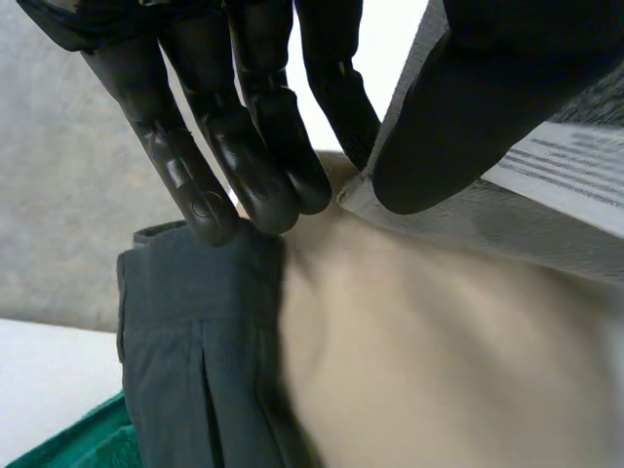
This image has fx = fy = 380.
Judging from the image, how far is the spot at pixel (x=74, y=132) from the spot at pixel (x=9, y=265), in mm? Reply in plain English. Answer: Straight-line distance, the spot at pixel (x=74, y=132) to the spot at pixel (x=9, y=265): 216 millimeters.
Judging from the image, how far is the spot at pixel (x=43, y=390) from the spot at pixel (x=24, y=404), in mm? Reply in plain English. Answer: Straight-line distance, the spot at pixel (x=43, y=390) to the spot at pixel (x=24, y=404): 24 millimeters.
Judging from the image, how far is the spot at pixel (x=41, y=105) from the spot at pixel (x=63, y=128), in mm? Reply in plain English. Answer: Straight-line distance, the spot at pixel (x=41, y=105) to the spot at pixel (x=63, y=128): 36 millimeters.
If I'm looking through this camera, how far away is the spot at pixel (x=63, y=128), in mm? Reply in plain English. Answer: In camera coordinates, the spot at pixel (x=63, y=128) has a depth of 523 millimeters.
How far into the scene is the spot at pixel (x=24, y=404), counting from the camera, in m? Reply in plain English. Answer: In this image, the depth of the spot at pixel (x=24, y=404) is roughly 0.493 meters.
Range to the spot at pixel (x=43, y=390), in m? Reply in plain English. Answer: The camera sees the spot at pixel (x=43, y=390) at a depth of 0.513 meters.
